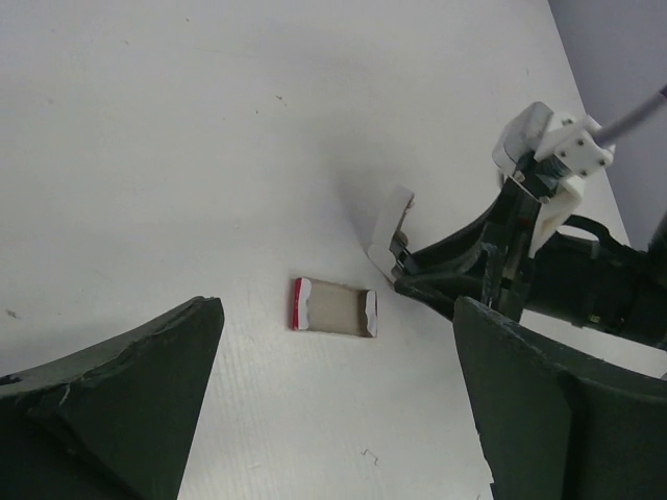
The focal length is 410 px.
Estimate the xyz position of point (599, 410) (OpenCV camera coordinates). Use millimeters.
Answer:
(42, 25, 65)

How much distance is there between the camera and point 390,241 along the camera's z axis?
334 millimetres

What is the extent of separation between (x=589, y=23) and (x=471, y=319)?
0.828m

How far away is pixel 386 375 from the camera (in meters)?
0.330

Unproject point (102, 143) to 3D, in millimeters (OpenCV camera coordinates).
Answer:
(-143, -68, 250)

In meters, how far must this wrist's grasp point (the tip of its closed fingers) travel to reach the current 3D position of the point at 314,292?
0.160

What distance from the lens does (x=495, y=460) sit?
0.108m

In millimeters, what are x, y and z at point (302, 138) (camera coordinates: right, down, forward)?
(-26, -96, 339)

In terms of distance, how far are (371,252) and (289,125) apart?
12.5 cm

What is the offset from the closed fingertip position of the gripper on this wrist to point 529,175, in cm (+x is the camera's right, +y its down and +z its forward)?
(10.4, -6.0, 6.6)

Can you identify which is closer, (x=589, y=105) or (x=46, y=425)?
(x=46, y=425)

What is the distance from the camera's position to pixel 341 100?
374 millimetres

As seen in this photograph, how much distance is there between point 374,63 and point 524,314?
0.318 m

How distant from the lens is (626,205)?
0.693 meters

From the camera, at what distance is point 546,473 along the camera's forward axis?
0.267 ft

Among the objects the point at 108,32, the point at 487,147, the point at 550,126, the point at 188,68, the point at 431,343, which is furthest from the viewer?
the point at 487,147

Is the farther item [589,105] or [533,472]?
[589,105]

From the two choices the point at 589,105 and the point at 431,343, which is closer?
the point at 431,343

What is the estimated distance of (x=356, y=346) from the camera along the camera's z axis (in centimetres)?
32.1

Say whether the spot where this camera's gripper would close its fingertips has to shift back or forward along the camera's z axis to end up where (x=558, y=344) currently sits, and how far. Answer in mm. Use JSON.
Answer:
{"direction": "back", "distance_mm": 52}

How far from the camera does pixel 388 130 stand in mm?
400

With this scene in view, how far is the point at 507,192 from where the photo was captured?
0.265m

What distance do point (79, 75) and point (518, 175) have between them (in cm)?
26.8

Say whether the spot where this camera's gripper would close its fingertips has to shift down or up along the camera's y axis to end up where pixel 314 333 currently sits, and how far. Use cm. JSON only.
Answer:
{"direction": "down", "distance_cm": 4.1}

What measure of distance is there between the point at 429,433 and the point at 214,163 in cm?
27.7

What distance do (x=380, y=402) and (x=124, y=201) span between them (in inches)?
9.23

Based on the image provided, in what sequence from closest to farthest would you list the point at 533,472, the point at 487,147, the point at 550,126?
the point at 533,472 → the point at 550,126 → the point at 487,147
